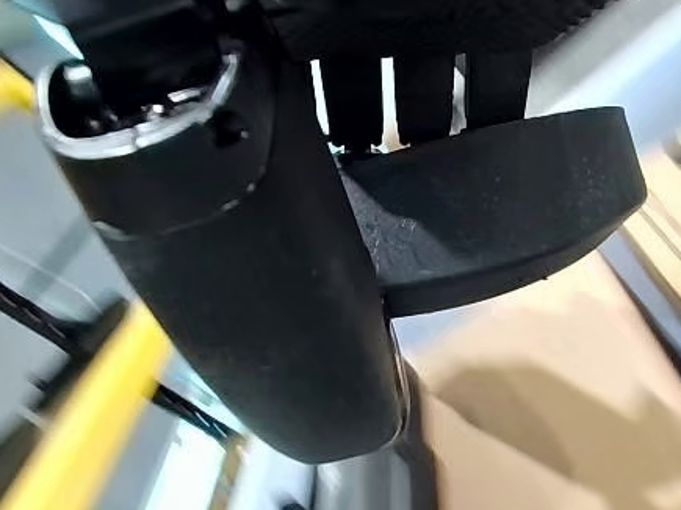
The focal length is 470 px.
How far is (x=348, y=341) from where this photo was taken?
7.2 cm

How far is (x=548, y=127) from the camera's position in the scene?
8.3 centimetres

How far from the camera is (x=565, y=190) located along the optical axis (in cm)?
8.0

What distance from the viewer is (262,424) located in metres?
0.082

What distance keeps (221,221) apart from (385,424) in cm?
4.9

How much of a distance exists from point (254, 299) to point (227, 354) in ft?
0.035

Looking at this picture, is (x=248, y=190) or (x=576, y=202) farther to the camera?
(x=576, y=202)

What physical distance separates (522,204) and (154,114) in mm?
59

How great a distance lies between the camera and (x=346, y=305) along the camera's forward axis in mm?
70

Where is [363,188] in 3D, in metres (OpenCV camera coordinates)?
(0.004, -0.012, 0.081)

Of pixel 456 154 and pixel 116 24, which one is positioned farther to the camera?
pixel 456 154

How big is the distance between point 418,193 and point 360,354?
2.9cm

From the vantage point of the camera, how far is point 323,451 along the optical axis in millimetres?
87

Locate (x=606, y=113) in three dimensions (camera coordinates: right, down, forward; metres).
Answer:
(0.051, -0.027, 0.085)

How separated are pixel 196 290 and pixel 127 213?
1.3 centimetres

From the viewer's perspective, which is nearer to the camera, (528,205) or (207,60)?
(207,60)

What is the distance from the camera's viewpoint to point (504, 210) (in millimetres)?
79

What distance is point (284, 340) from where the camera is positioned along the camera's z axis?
0.230 feet

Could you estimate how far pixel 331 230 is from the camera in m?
0.066

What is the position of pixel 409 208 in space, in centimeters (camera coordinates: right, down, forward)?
(1.2, -0.8, 8.0)
